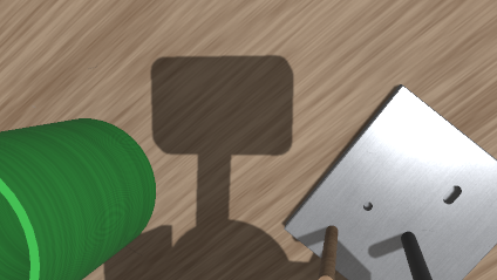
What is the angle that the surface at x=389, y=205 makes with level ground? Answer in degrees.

0°

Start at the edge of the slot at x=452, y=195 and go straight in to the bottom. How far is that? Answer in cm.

0.9 cm

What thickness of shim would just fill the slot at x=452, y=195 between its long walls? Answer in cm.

0.5 cm

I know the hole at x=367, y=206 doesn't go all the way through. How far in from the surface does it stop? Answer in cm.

0.7 cm

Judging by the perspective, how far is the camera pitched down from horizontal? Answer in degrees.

78°

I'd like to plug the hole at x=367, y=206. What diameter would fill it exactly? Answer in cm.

0.4 cm

